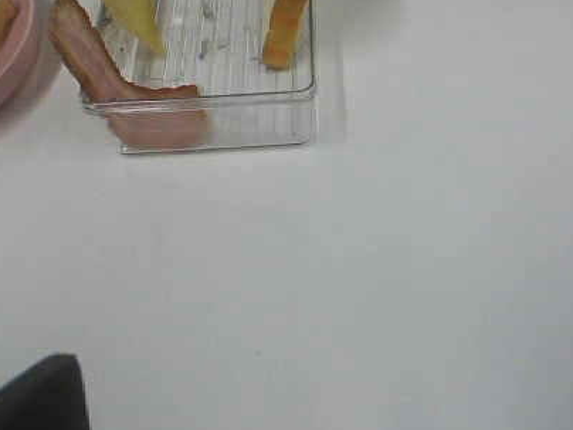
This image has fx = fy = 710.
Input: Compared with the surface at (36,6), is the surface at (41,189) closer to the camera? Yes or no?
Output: Yes
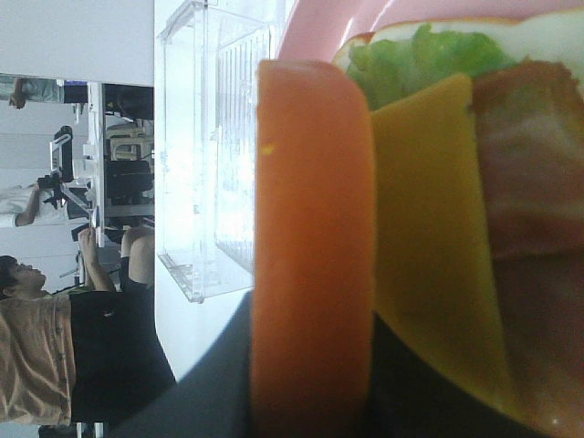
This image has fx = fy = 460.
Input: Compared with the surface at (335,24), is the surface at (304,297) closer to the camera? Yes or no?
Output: Yes
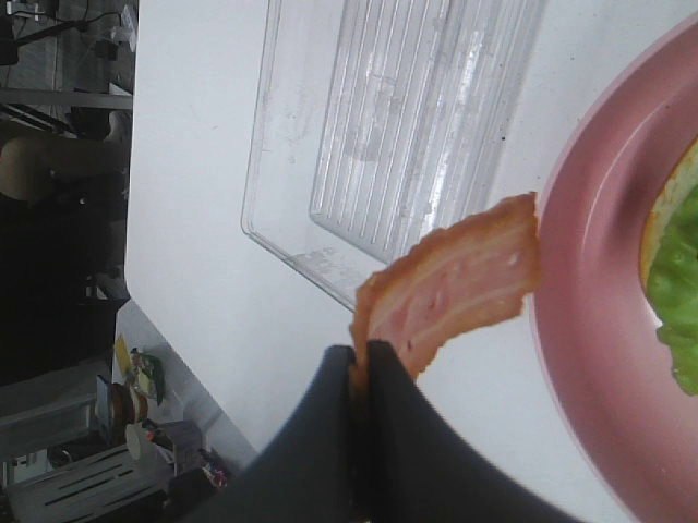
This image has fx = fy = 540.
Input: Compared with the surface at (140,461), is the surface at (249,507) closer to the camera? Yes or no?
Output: Yes
